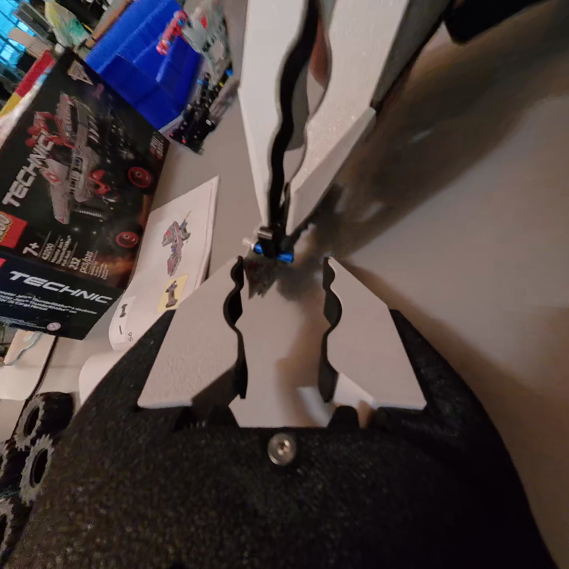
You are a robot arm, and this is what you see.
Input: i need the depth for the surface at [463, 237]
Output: 13.6 cm
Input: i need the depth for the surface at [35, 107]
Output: 24.7 cm
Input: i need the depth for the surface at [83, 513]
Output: 4.2 cm
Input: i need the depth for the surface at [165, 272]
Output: 26.5 cm
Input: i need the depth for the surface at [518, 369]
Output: 10.8 cm
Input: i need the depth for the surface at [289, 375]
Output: 15.9 cm
